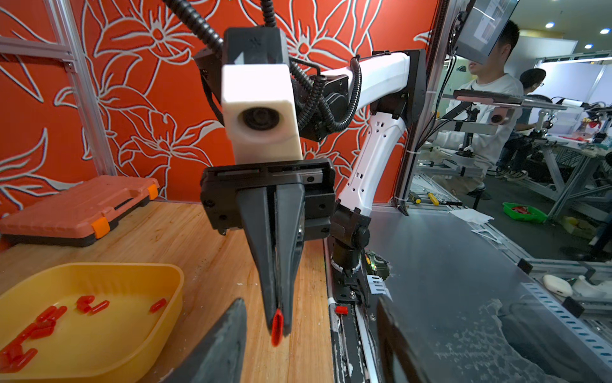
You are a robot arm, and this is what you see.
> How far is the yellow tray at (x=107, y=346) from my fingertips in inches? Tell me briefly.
Looks like 16.4 inches.
